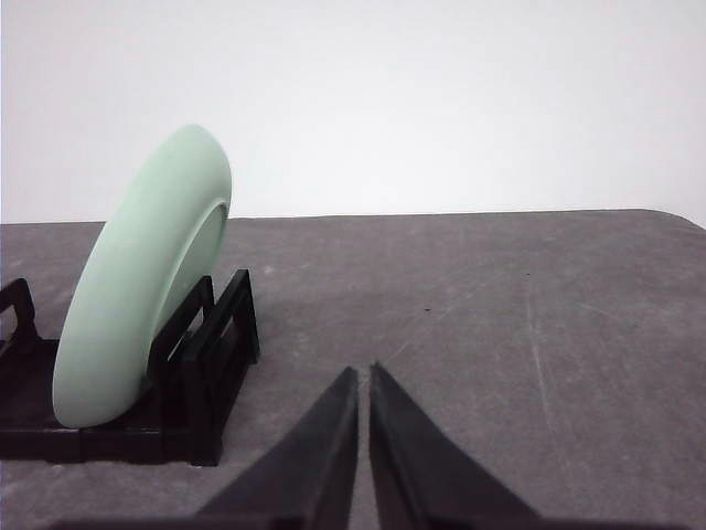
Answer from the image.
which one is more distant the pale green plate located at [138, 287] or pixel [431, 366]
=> Pixel [431, 366].
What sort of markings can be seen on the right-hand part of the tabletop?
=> Faint, pale scratch-like lines
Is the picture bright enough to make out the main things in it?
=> Yes, the scene is lit well enough to see everything clearly, though the image is a little grainy.
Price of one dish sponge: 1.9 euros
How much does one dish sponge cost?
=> 1.9 euros
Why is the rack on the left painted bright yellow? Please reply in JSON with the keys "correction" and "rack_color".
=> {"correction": "The rack on the left isn't yellow; it is black.", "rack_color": "black"}
